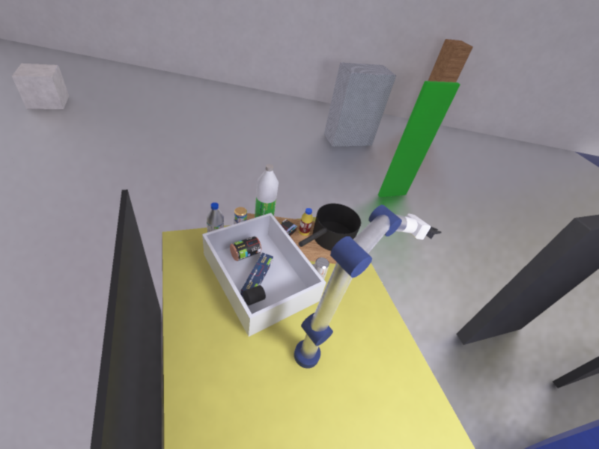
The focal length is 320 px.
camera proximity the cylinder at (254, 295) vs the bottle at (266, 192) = cylinder
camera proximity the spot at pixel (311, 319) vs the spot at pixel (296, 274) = spot at pixel (311, 319)
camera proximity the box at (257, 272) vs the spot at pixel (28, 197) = box at (257, 272)
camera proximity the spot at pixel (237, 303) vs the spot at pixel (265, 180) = spot at pixel (237, 303)
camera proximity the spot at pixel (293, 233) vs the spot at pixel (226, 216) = spot at pixel (293, 233)
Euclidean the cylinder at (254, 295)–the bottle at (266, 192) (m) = 0.4
